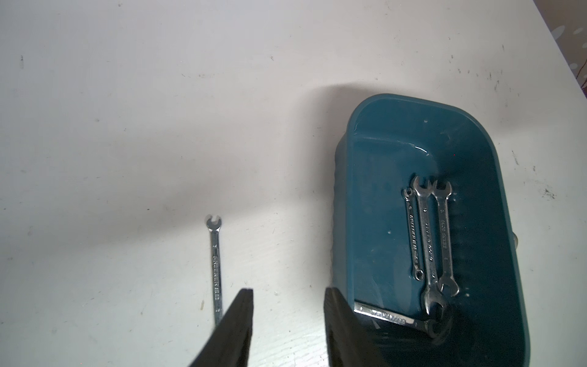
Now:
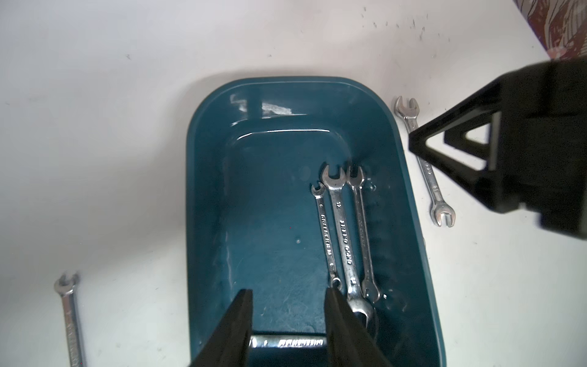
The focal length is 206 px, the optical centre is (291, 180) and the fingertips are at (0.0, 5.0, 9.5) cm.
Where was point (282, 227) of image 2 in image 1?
[377, 218]
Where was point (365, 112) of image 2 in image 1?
[465, 137]
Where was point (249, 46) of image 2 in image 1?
[361, 68]
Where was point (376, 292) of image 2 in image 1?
[455, 287]
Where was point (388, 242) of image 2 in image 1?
[470, 248]
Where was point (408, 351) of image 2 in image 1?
[485, 340]
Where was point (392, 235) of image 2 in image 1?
[475, 242]
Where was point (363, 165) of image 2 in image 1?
[450, 181]
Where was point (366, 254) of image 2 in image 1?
[447, 255]
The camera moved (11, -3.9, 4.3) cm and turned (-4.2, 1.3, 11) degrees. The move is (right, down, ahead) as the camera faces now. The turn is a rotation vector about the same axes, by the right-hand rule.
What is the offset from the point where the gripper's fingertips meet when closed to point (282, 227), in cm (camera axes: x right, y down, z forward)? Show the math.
Match in image 1: (377, 218)
Lens distortion: small
Without the rotation = (377, 218) rotated by (4.2, -1.3, -11) degrees = (375, 186)
Shift in x = 375 - 282 = 93 px
Pixels from centre = 375 - 291 = 84 px
Depth = (focal length * move right - pixels from centre * move ahead) / shift = (206 * 11 - 84 * 4.3) / 93 = (2266 - 361.2) / 93 = 1904.8 / 93 = 20.5 cm
Right of the camera ~ -0.8 cm
Down from the camera ~ 4.4 cm
Offset = (right, down, depth) - fingertips = (-0.8, 4.4, 20.5) - (0.0, 5.0, 9.5) = (-0.8, -0.6, 11.0) cm
Would the fingertips close on that exact spot? no
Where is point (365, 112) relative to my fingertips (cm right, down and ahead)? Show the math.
Match in image 1: (465, 137)
Lens distortion: small
Without the rotation = (465, 137) rotated by (4.2, -1.3, -11) degrees = (448, 90)
Shift in x = 448 - 365 = 83 px
Pixels from centre = 448 - 291 = 157 px
Depth = (focal length * move right - pixels from centre * move ahead) / shift = (206 * 11 - 157 * 4.3) / 83 = (2266 - 675.1) / 83 = 1590.9 / 83 = 19.2 cm
Right of the camera ~ 7.0 cm
Down from the camera ~ -6.0 cm
Offset = (right, down, depth) - fingertips = (7.0, -6.0, 19.2) - (0.0, 5.0, 9.5) = (7.0, -11.0, 9.7) cm
Would the fingertips close on that exact spot? no
